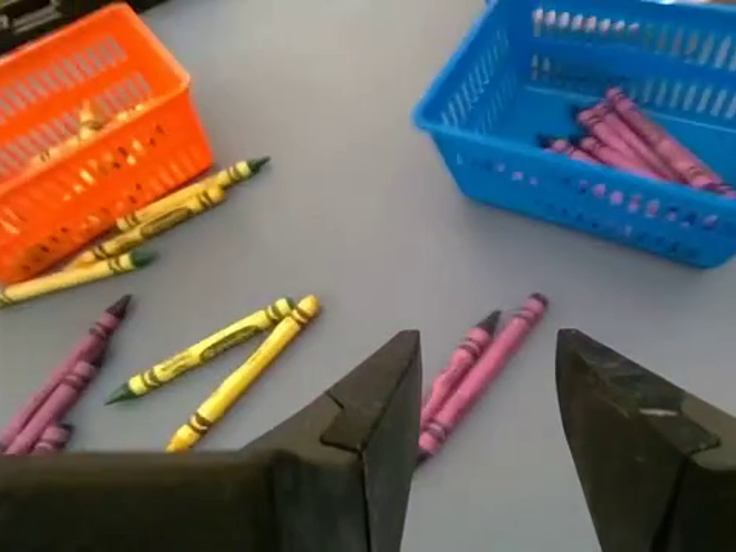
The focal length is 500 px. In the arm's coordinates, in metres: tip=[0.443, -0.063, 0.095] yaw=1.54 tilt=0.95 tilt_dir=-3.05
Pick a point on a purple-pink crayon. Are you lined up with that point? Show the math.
Purple-pink crayon: pixel (508, 342)
Going straight down, the gripper lands at: (511, 461)
Offset right in the picture ≈ 0.002 m
Offset up in the picture ≈ 0.045 m
Picture right, in the arm's axes = (cos(yaw), sin(yaw)) = (cos(1.54), sin(1.54)) = (0.031, 1.000)
Picture up, in the arm's axes = (-sin(yaw), cos(yaw)) = (-1.000, 0.031)
Move = offset right · picture right + offset up · picture up = 0.002 · (0.031, 1.000) + 0.045 · (-1.000, 0.031) = (-0.045, 0.003) m
New position = tip + move = (0.443, -0.063) + (-0.045, 0.003) = (0.398, -0.060) m
Length of the move = √((-0.045)² + 0.003²) = 0.045 m
Lined up (within 0.02 m)? 0.045 ≥ 0.02, so no
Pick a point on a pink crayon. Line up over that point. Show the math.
Pink crayon: pixel (92, 345)
Going straight down, the gripper lands at: (511, 461)
Offset right in the picture ≈ -0.193 m
Offset up in the picture ≈ 0.054 m
Picture right, in the arm's axes = (cos(yaw), sin(yaw)) = (cos(1.54), sin(1.54)) = (0.031, 1.000)
Picture up, in the arm's axes = (-sin(yaw), cos(yaw)) = (-1.000, 0.031)
Move = offset right · picture right + offset up · picture up = -0.193 · (0.031, 1.000) + 0.054 · (-1.000, 0.031) = (-0.060, -0.191) m
New position = tip + move = (0.443, -0.063) + (-0.060, -0.191) = (0.383, -0.254) m
Length of the move = √((-0.060)² + (-0.191)²) = 0.200 m
Lined up before the move (within 0.02 m)? 0.200 ≥ 0.02, so no
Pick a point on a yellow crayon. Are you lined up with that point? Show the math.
Yellow crayon: pixel (258, 321)
Going straight down, the gripper lands at: (511, 461)
Offset right in the picture ≈ -0.110 m
Offset up in the picture ≈ 0.062 m
Picture right, in the arm's axes = (cos(yaw), sin(yaw)) = (cos(1.54), sin(1.54)) = (0.031, 1.000)
Picture up, in the arm's axes = (-sin(yaw), cos(yaw)) = (-1.000, 0.031)
Move = offset right · picture right + offset up · picture up = -0.110 · (0.031, 1.000) + 0.062 · (-1.000, 0.031) = (-0.065, -0.108) m
New position = tip + move = (0.443, -0.063) + (-0.065, -0.108) = (0.378, -0.171) m
Length of the move = √((-0.065)² + (-0.108)²) = 0.126 m
Lined up (within 0.02 m)? 0.126 ≥ 0.02, so no
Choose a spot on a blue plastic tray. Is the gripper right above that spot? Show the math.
Blue plastic tray: pixel (726, 69)
Going straight down, the gripper lands at: (511, 461)
Offset right in the picture ≈ 0.116 m
Offset up in the picture ≈ 0.169 m
Picture right, in the arm's axes = (cos(yaw), sin(yaw)) = (cos(1.54), sin(1.54)) = (0.031, 1.000)
Picture up, in the arm's axes = (-sin(yaw), cos(yaw)) = (-1.000, 0.031)
Move = offset right · picture right + offset up · picture up = 0.116 · (0.031, 1.000) + 0.169 · (-1.000, 0.031) = (-0.165, 0.121) m
New position = tip + move = (0.443, -0.063) + (-0.165, 0.121) = (0.278, 0.058) m
Length of the move = √((-0.165)² + 0.121²) = 0.205 m
Lined up (within 0.02 m)? 0.205 ≥ 0.02, so no
